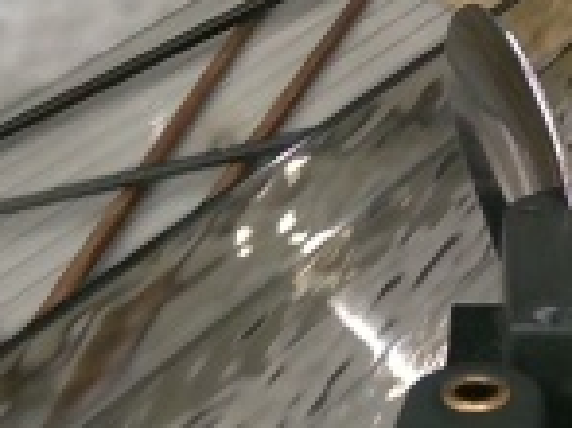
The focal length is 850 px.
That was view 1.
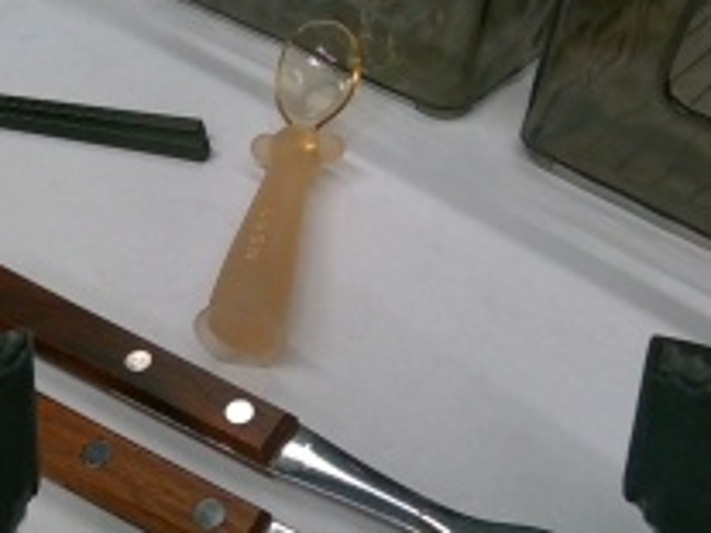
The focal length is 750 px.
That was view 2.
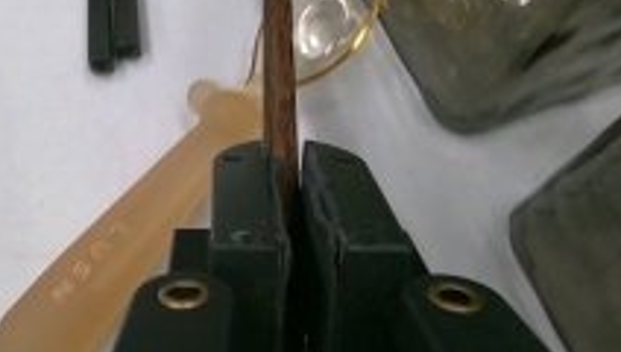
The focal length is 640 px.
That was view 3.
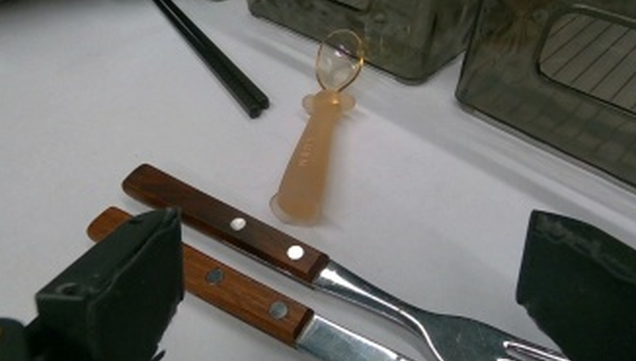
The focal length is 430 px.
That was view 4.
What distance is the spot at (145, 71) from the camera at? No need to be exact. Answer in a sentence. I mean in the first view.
I'd say 351 mm.
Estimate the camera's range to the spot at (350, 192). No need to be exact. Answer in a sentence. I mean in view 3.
The depth is 87 mm.
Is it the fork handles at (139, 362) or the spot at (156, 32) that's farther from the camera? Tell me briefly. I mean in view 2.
The spot at (156, 32).
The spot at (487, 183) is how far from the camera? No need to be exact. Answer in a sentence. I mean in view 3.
That's 158 mm.
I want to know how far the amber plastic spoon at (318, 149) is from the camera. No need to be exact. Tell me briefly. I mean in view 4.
Looks like 189 mm.
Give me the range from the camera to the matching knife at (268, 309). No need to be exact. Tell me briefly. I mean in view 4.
Roughly 138 mm.
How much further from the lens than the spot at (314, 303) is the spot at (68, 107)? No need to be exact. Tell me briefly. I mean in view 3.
Something like 71 mm.
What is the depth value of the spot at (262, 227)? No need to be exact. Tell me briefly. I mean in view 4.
Looks like 161 mm.
